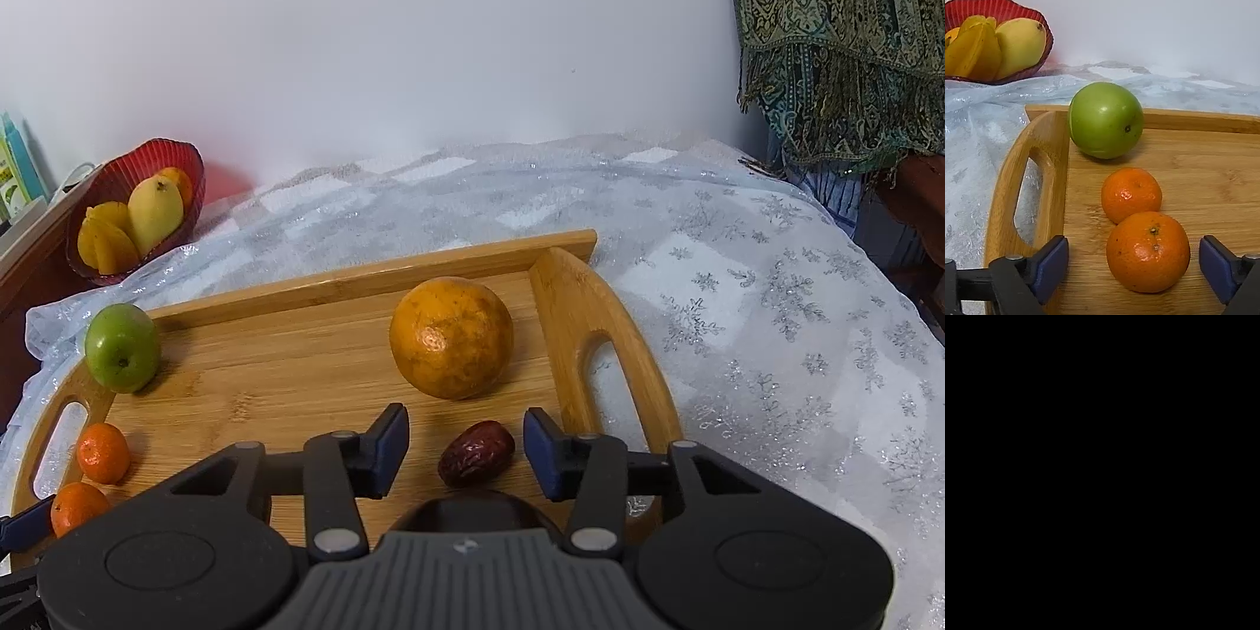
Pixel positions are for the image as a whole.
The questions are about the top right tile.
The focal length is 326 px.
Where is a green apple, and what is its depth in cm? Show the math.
Pixel: (1105, 125)
Edge pixels: (1105, 82), (1105, 160)
Size in the image = 160 - 82 = 78 px
Real size ~ 5.8 cm
Depth = focal length * real size / size in the image = 326 * 5.8 / 78 = 24.2 cm
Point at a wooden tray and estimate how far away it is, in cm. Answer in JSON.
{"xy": [1247, 184], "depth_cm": 24.9}
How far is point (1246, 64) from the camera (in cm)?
64.1
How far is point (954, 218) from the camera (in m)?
0.193
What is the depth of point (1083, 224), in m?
0.197
